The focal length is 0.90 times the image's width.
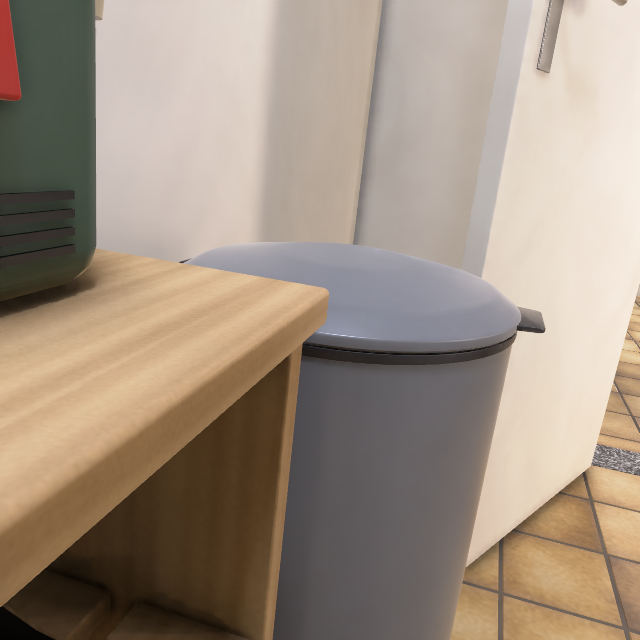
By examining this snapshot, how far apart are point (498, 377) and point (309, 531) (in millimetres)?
207

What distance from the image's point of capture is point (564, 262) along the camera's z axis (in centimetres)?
113.6

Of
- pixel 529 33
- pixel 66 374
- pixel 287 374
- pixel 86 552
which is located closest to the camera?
pixel 66 374

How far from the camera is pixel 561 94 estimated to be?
36.87 inches

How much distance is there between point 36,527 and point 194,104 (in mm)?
726

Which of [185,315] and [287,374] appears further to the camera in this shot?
[287,374]

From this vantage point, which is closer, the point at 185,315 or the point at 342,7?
the point at 185,315

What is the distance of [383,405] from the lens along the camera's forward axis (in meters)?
0.441

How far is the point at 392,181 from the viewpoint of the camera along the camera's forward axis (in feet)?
5.647

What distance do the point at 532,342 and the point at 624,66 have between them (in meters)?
0.542

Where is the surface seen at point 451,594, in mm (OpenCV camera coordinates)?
(128, 267, 564)

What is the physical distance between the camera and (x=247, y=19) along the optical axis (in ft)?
2.821

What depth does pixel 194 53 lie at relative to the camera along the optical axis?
0.738 m

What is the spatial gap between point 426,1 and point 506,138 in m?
0.937

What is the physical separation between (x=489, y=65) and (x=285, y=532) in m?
1.479

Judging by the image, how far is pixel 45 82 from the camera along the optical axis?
0.217 metres

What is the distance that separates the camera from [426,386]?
1.462ft

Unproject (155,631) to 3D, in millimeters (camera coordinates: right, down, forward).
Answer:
(-102, 194, 361)

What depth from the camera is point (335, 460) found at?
451 millimetres

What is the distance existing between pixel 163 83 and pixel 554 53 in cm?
59.2

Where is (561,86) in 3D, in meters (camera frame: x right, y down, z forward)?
(0.387, -0.374, 0.929)

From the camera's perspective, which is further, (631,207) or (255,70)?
(631,207)

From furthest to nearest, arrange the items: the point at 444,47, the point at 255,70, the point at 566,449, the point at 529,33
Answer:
the point at 444,47, the point at 566,449, the point at 255,70, the point at 529,33
